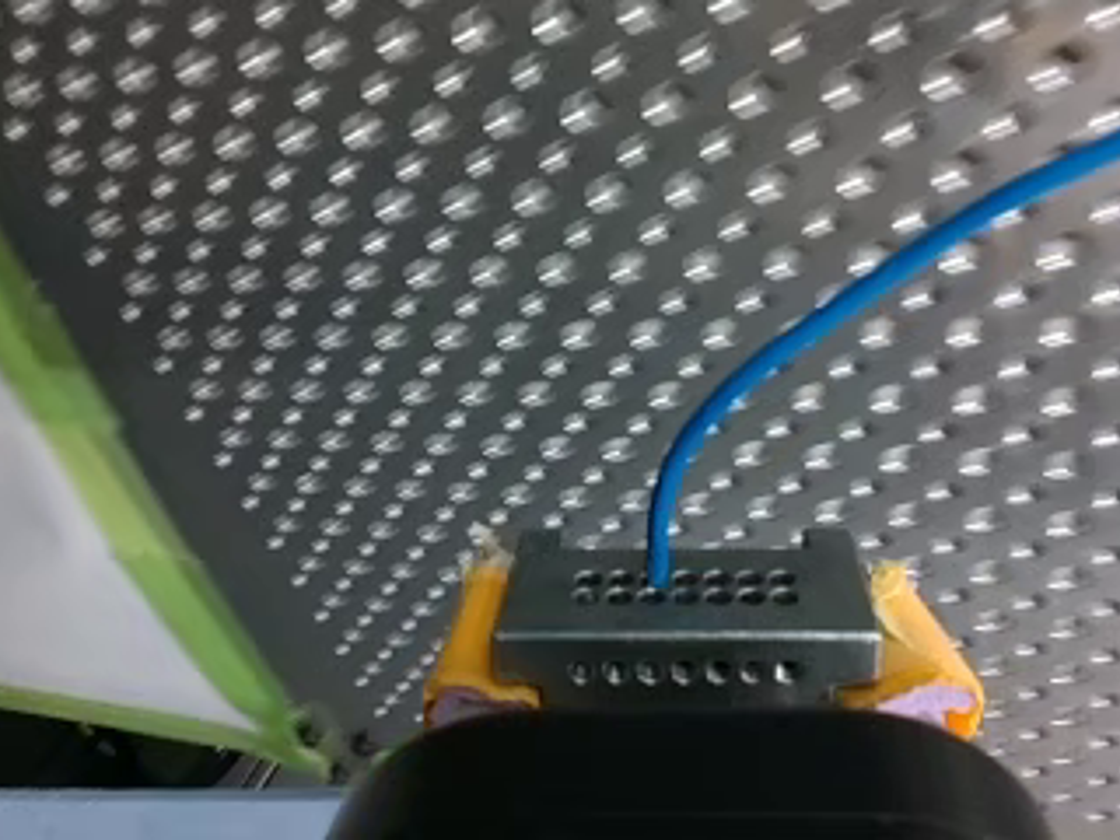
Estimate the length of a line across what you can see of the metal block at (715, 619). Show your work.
Actual size ≈ 4.0 cm
Opposite edges: (498, 619), (873, 619)
Size in pixels = 873 − 498 = 375 px
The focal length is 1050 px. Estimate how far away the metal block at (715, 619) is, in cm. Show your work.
Distance = focal length × actual size / size in pixels = 1050 × 4.0 / 375 = 11.2 cm
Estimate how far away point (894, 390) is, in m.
0.26
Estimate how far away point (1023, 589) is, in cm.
29.1
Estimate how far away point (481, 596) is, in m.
0.12
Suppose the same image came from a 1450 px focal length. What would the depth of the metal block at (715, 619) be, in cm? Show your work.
Distance = focal length × actual size / size in pixels = 1450 × 4.0 / 375 = 15.5 cm
